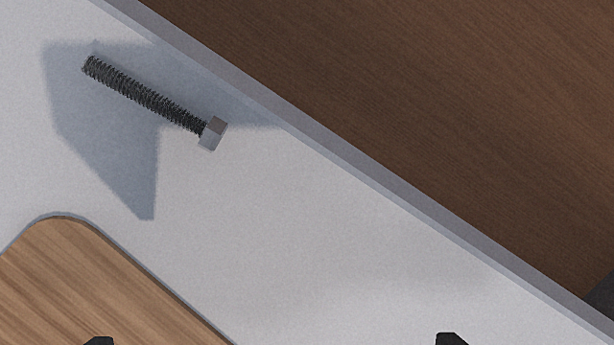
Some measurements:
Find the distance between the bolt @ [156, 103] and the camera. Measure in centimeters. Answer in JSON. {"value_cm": 14.8}
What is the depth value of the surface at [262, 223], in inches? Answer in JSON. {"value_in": 6.7}
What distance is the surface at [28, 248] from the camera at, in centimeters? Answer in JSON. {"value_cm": 17.1}
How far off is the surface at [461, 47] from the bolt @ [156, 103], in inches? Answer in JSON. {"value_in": 33.4}
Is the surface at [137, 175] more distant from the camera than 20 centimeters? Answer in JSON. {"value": false}
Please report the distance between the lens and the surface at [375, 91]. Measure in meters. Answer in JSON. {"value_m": 0.944}
